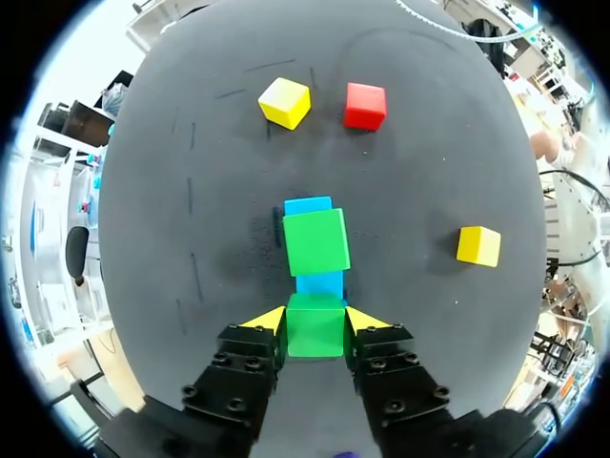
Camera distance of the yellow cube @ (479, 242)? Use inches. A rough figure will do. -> 5
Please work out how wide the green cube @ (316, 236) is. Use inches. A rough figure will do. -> 1
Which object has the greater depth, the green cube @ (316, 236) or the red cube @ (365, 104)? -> red cube
